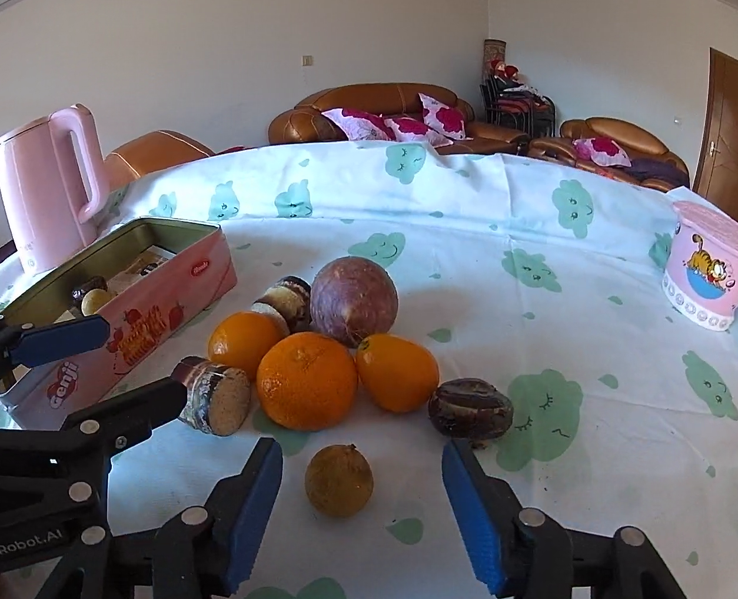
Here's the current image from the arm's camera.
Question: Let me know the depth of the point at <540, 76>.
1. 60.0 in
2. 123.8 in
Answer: 2

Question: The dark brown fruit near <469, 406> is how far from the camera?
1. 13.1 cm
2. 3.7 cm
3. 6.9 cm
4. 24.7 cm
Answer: 1

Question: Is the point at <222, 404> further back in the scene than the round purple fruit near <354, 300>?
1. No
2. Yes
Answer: 1

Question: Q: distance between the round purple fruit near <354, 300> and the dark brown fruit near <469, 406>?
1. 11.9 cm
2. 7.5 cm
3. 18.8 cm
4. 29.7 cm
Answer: 2

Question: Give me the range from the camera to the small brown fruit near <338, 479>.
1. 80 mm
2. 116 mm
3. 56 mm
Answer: 2

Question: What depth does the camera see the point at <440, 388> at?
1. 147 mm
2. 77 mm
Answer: 1

